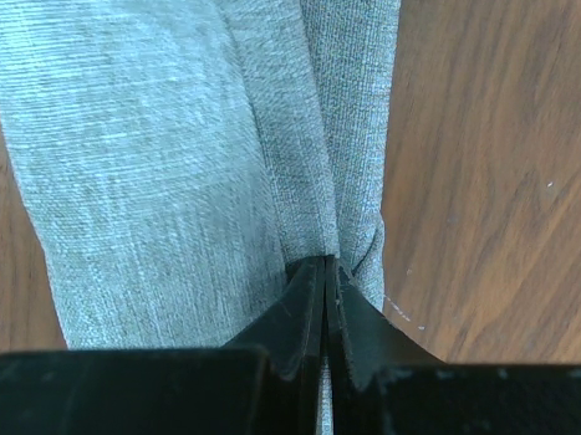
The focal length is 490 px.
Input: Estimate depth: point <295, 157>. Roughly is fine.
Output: 13 centimetres
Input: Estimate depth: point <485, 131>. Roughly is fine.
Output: 15 centimetres
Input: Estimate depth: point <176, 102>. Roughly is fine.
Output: 12 centimetres
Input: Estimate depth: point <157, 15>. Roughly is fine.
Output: 11 centimetres
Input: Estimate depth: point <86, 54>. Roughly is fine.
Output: 11 centimetres
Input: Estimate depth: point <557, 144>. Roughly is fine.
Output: 15 centimetres
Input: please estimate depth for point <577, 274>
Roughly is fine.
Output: 17 centimetres
